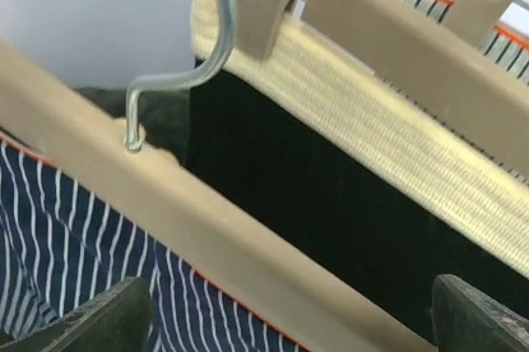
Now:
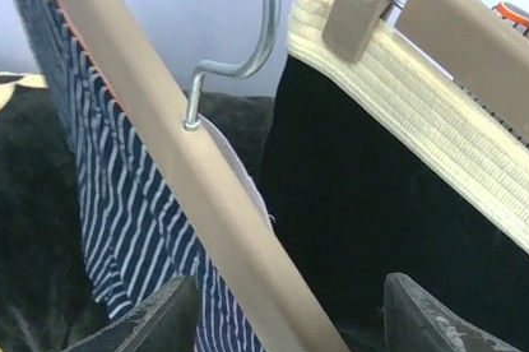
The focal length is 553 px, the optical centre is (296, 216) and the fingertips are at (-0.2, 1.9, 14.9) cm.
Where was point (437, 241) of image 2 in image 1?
[375, 229]
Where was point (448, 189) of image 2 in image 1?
[376, 179]
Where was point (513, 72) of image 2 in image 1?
[427, 59]
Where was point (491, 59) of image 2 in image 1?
[404, 47]
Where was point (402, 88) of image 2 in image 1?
[317, 82]
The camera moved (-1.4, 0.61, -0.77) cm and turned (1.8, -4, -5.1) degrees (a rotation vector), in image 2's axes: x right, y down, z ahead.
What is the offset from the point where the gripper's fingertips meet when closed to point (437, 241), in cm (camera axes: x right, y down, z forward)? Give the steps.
Match in image 1: (375, 229)
Lens distortion: small
Corrected for the turn = (375, 229) rotated by (-1.8, 4, 5.1) degrees = (413, 255)
Disparity in x = 413 − 437 = -24 px
Pixels from centre = 413 − 296 = 117 px
Depth = (focal length × move right − pixels from centre × move ahead) ÷ disparity = (553 × (-1.4) − 117 × (-0.77)) ÷ (-24) = (-774.2 − (-90.09)) ÷ (-24) = -684.11 ÷ (-24) = 28.5 cm
Right of the camera = (x − centre x) × depth ÷ focal length = (437 − 296) × 28.5 ÷ 553 = 7.3 cm
Down from the camera = (y − centre y) × depth ÷ focal length = (241 − 216) × 28.5 ÷ 553 = 1.3 cm
From the fingertips = (right, down, depth) − fingertips = (7.3, 1.3, 28.5) − (-0.2, 1.9, 14.9) = (7.5, -0.6, 13.6) cm
Would the fingertips close on that exact spot? no
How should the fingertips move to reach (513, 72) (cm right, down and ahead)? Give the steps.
Match in image 1: (427, 59)
Lens distortion: small
Corrected for the turn = (427, 59) rotated by (-1.8, 4, 5.1) degrees = (480, 89)
Disparity in x = 480 − 513 = -33 px
Pixels from centre = 480 − 296 = 184 px
Depth = (focal length × move right − pixels from centre × move ahead) ÷ disparity = (553 × (-1.4) − 184 × (-0.77)) ÷ (-33) = (-774.2 − (-141.68)) ÷ (-33) = -632.52 ÷ (-33) = 19.2 cm
Right of the camera = (x − centre x) × depth ÷ focal length = (513 − 296) × 19.2 ÷ 553 = 7.5 cm
Down from the camera = (y − centre y) × depth ÷ focal length = (72 − 216) × 19.2 ÷ 553 = -5.0 cm
From the fingertips = (right, down, depth) − fingertips = (7.5, -5.0, 19.2) − (-0.2, 1.9, 14.9) = (7.7, -6.9, 4.3) cm
Would the fingertips close on that exact spot? no
